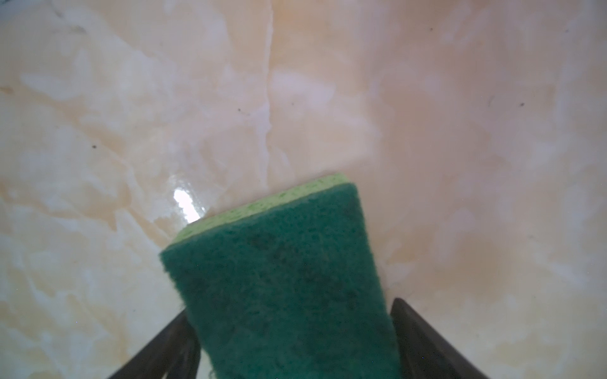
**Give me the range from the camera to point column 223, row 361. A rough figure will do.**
Looks like 3 inches.

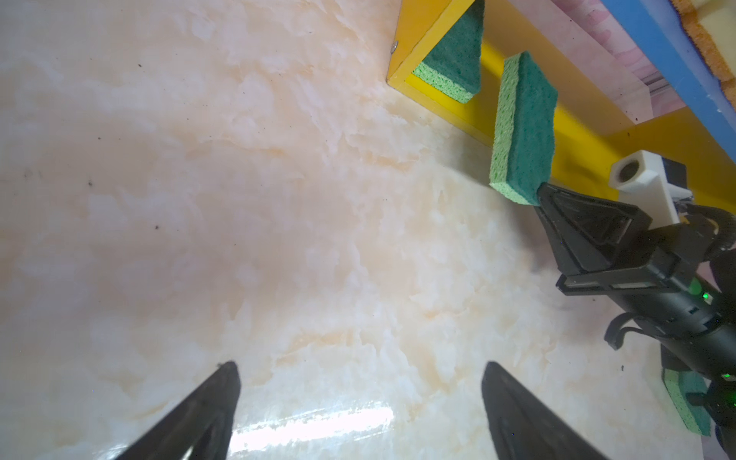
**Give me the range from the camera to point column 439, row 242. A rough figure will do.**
Looks like 10 inches.

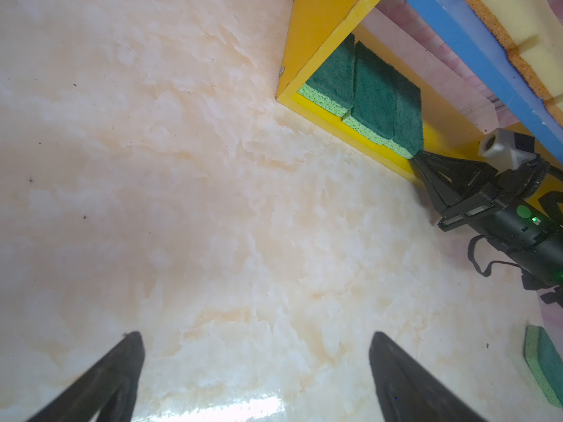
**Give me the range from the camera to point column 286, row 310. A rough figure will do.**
Looks like 9 inches.

